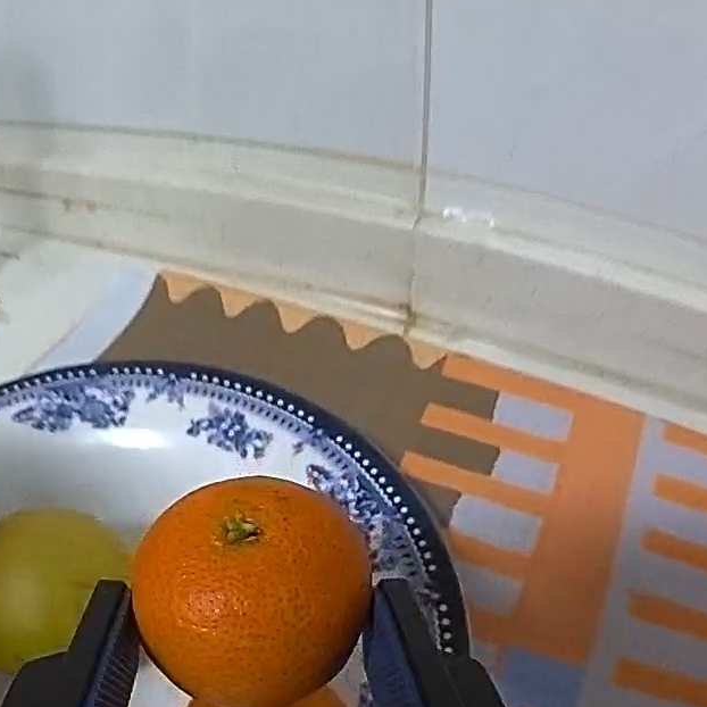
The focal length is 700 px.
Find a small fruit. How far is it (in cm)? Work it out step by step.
Pixel: (255, 573)
Endpoints: (133, 594), (369, 594)
Apparent span = 369 − 133 = 236 px
Physical span ≈ 3.7 cm
Distance from the camera = focal length × physical span ÷ apparent span = 700 × 3.7 ÷ 236 = 11.0 cm
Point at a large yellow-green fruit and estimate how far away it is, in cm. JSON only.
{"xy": [34, 573], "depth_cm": 15.7}
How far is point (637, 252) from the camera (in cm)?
23.1
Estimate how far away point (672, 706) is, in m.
0.158
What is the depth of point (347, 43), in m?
0.237
